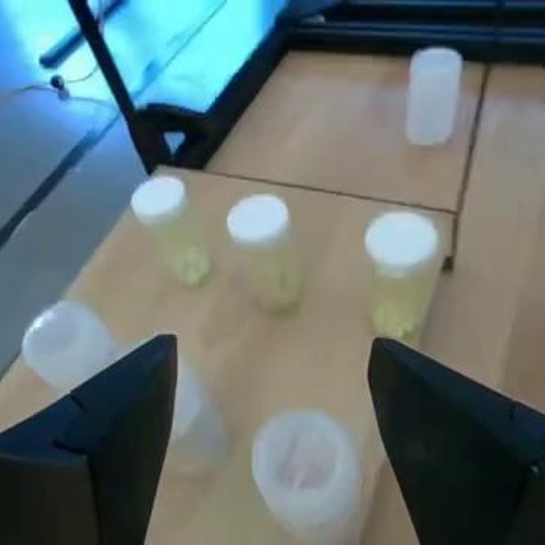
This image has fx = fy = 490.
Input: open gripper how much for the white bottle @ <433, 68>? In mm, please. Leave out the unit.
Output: 33
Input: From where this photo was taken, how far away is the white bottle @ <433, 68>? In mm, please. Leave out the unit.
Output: 321
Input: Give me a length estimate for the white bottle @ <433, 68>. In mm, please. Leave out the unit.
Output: 65
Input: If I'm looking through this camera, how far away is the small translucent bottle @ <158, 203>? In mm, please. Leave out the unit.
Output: 229
